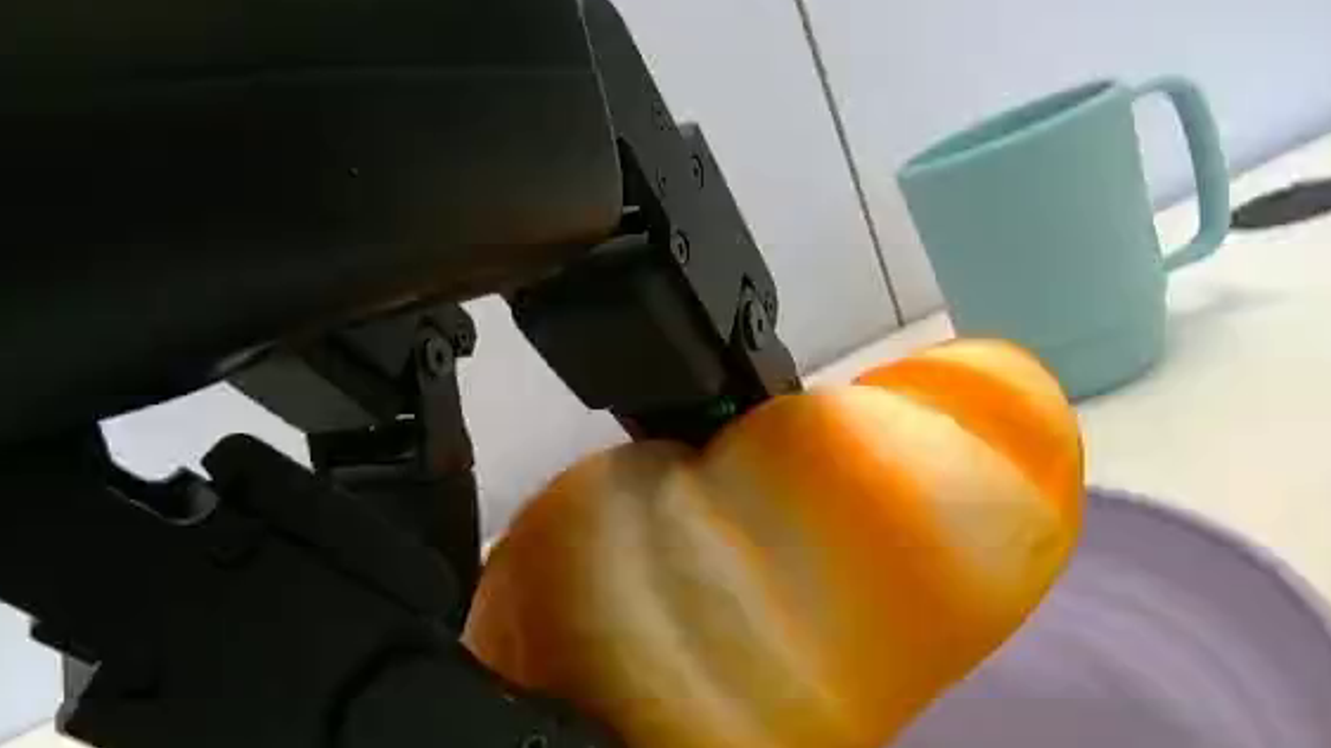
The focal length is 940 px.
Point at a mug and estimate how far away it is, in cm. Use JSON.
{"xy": [1031, 209], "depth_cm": 31.8}
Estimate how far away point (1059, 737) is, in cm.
19.7
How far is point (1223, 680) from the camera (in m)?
0.181
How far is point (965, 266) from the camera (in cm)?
34.3
